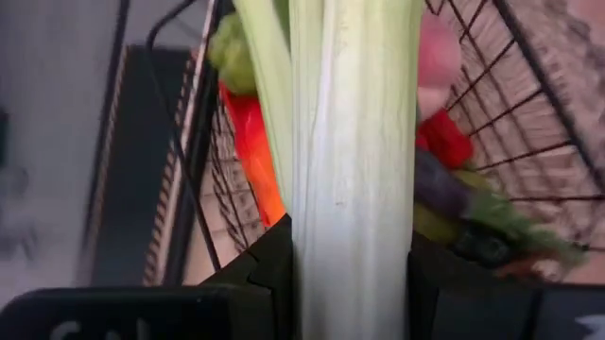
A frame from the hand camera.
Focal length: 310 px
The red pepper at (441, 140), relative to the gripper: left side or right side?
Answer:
Right.
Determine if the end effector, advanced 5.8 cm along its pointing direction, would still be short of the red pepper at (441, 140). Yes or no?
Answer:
yes
